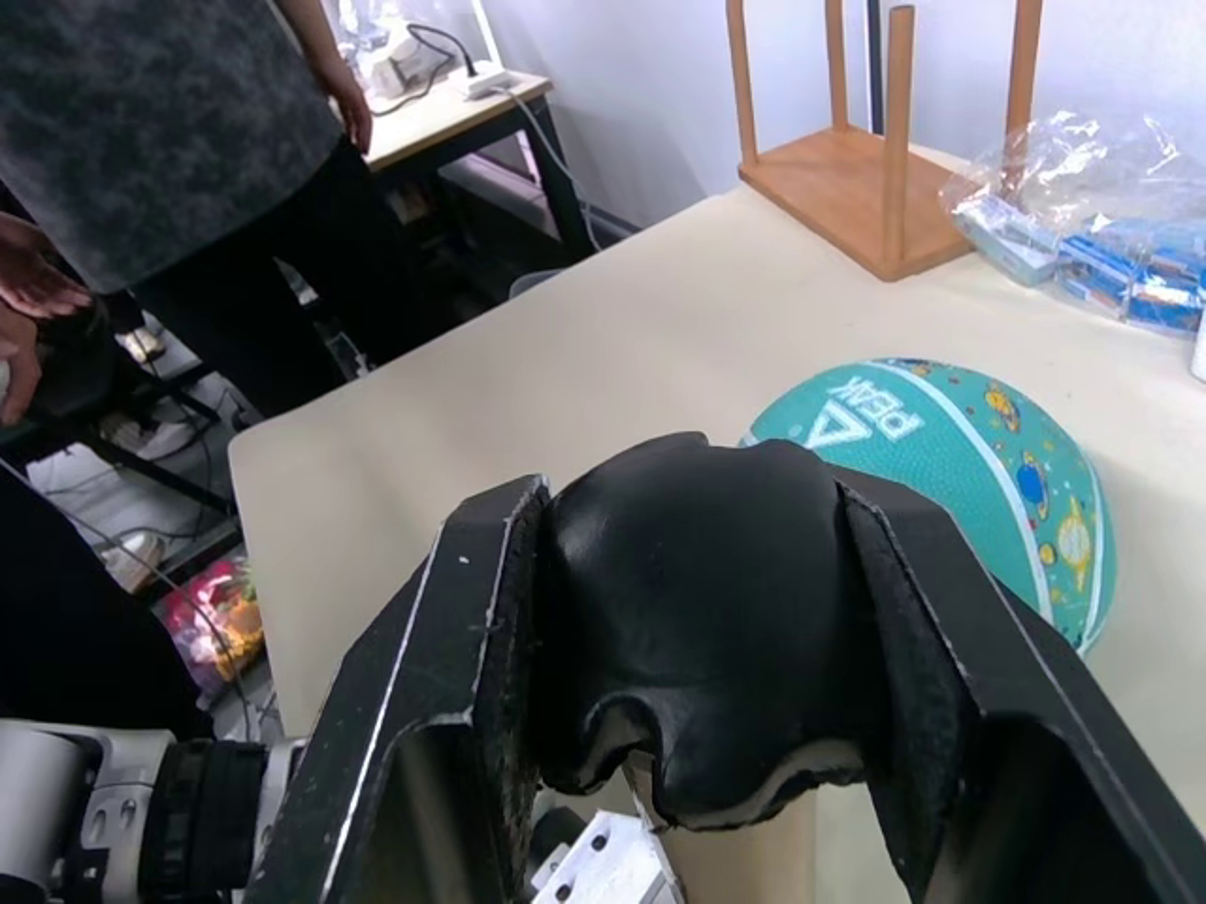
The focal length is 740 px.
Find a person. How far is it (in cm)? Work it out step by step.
Location: (206, 172)
Edge pixels: (49, 235), (370, 137)
Span in pixels = √((370 - 49)² + (235 - 137)²) = 336 px
Actual span ≈ 39.9 cm
Distance from the camera = focal length × actual span / span in pixels = 740 × 39.9 / 336 = 87.9 cm
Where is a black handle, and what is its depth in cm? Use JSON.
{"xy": [701, 631], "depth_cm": 6.9}
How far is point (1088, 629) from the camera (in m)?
0.283
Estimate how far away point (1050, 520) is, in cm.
27.1
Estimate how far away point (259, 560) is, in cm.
59.6
